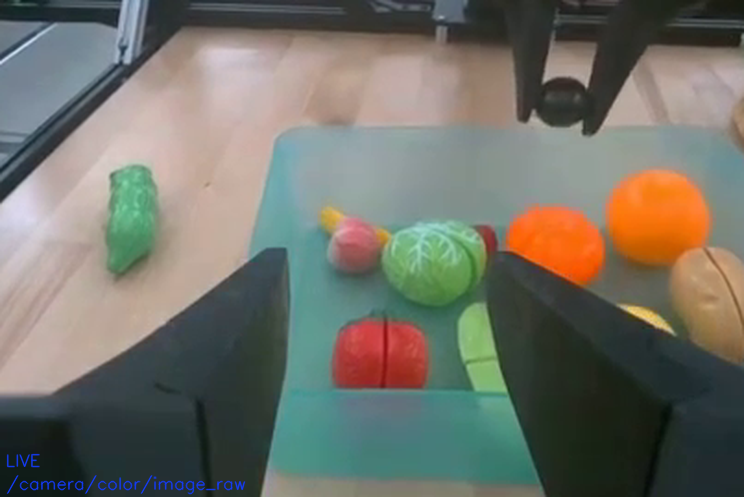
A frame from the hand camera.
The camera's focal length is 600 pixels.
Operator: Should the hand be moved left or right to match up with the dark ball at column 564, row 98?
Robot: Should be right.
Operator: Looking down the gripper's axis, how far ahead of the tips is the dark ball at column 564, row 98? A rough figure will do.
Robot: About 18 centimeters along the axis.
